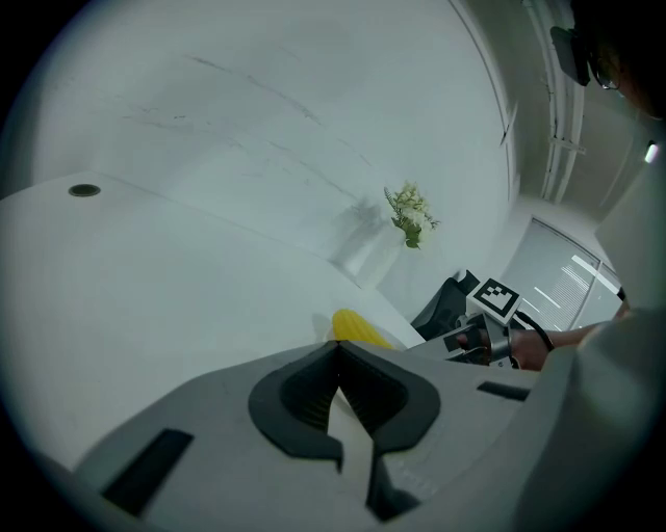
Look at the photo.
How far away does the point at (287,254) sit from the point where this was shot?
Roughly 0.384 m.

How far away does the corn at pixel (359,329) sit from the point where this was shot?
Roughly 0.198 m.

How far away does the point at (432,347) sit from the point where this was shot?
Roughly 0.171 m.

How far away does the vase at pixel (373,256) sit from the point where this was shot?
Roughly 0.466 m.

